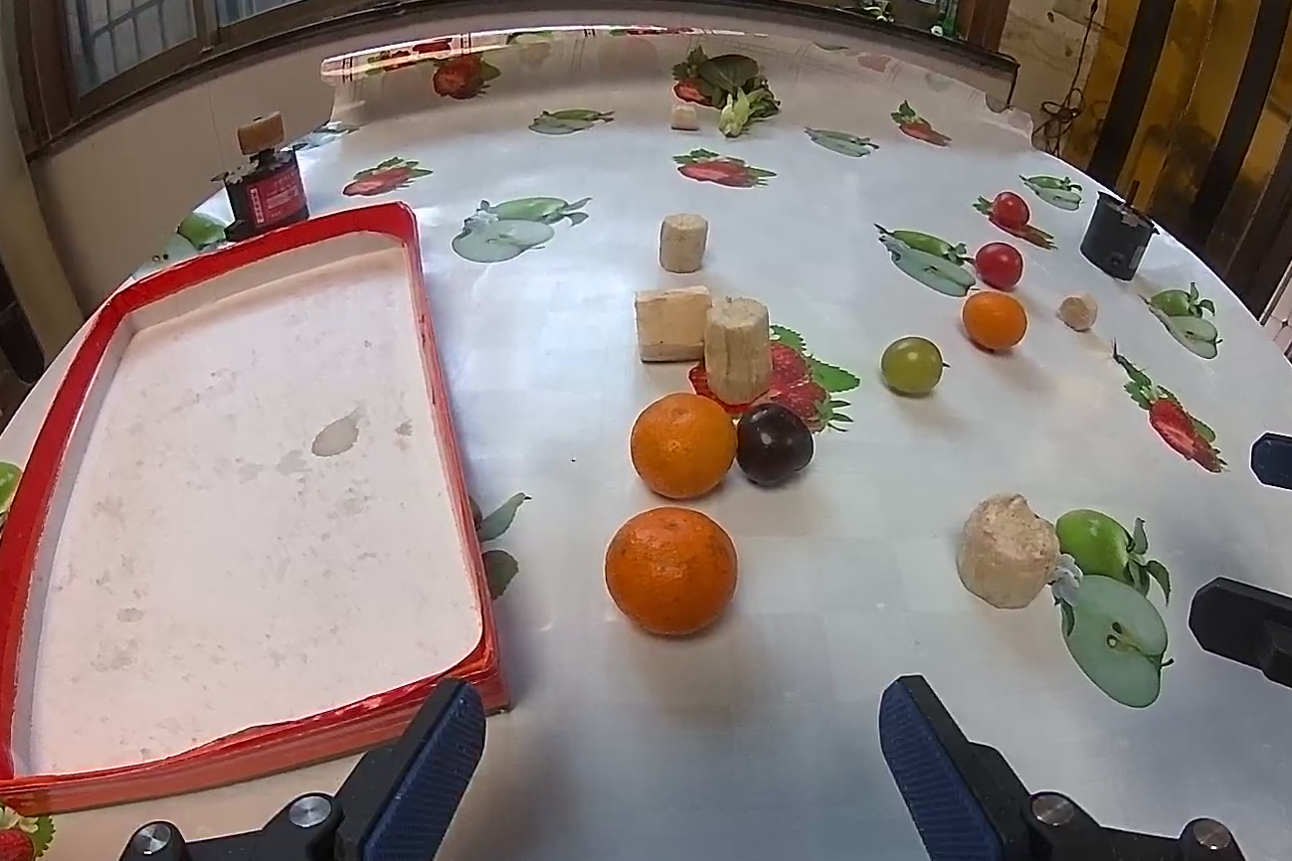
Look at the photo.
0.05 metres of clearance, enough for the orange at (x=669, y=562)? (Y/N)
Y
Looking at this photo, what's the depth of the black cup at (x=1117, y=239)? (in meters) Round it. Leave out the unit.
0.39
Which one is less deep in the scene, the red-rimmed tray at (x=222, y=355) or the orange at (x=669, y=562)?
orange
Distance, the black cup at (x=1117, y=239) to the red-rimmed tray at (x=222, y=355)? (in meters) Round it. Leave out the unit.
0.65
